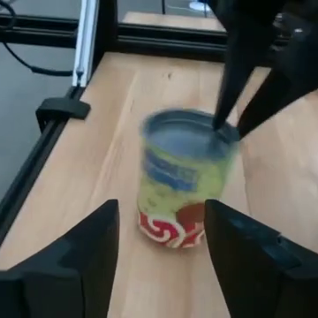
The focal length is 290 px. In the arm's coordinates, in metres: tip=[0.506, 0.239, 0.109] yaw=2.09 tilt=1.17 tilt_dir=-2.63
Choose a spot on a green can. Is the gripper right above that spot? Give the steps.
Green can: at (186, 180)
Going straight down, the gripper lands at: (152, 316)
Error right in the image ≈ 0.019 m
Error up in the image ≈ 0.054 m
Image right, in the arm's axes = (cos(yaw), sin(yaw)) = (cos(2.09), sin(2.09)) = (-0.496, 0.868)
Image up, in the arm's axes = (-sin(yaw), cos(yaw)) = (-0.868, -0.496)
Move = error right * image right + error up * image up = 0.019 * (-0.496, 0.868) + 0.054 * (-0.868, -0.496) = (-0.056, -0.010) m
Target = tip + move = (0.506, 0.239) + (-0.056, -0.010) = (0.450, 0.229) m
Length of the move = sqrt((-0.056)^2 + (-0.010)^2) = 0.057 m
Lined up (within 0.02 m)? 0.057 >= 0.02, so no
